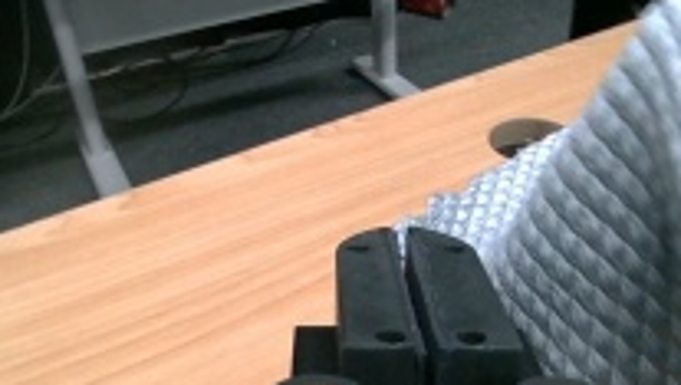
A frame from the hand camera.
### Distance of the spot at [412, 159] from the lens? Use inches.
15.8 inches.

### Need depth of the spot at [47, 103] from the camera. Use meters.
1.830 meters.

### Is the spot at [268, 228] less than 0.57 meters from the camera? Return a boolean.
True

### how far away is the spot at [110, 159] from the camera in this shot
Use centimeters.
154.7 centimeters.

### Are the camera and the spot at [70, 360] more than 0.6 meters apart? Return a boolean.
False

